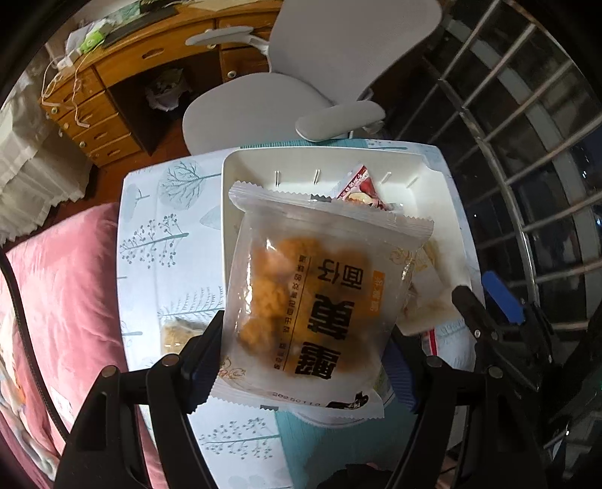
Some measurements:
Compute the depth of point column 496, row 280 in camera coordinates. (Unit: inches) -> Somewhere near 5.8 inches.
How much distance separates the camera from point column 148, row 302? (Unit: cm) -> I'd estimate 29.1 centimetres.
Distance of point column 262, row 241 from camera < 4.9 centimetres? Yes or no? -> No
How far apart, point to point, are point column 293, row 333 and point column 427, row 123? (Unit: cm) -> approx 76.5 centimetres
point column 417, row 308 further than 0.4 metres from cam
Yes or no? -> No
